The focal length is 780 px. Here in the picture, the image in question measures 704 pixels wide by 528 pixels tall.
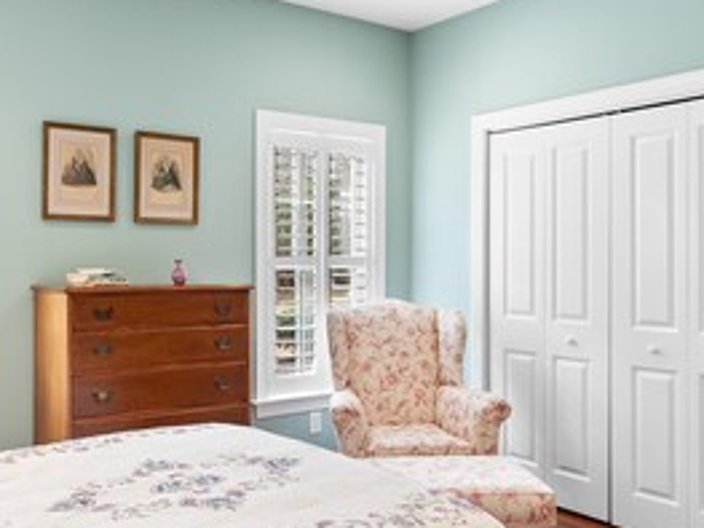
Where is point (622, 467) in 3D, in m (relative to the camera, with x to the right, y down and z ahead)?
(1.32, 1.01, 3.92)

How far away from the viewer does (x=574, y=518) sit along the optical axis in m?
4.12

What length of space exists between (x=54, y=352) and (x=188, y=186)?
1.17 metres

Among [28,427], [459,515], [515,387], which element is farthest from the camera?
[515,387]

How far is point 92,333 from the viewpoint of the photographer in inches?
130

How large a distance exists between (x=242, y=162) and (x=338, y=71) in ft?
2.98

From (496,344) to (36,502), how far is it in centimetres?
314

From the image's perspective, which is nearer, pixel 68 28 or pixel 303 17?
pixel 68 28

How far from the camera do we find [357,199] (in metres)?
4.87

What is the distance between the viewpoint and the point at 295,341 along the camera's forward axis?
4.56 m

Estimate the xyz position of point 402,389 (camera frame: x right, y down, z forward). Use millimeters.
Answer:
(260, 675, 4169)

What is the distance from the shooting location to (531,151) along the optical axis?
4372mm

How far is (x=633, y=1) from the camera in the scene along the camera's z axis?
3.88 m

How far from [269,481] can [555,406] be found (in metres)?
2.55

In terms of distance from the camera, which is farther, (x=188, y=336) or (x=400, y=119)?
(x=400, y=119)

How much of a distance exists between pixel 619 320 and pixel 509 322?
694 millimetres

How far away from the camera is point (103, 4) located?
12.5ft

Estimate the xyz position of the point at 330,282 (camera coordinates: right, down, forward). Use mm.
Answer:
(-142, 118, 4734)

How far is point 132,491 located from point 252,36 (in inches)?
120

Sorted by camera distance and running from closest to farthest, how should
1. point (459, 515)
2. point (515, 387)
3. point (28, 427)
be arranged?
point (459, 515), point (28, 427), point (515, 387)

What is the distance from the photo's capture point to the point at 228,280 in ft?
14.0

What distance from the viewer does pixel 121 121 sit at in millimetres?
3871

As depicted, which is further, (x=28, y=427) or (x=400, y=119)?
(x=400, y=119)
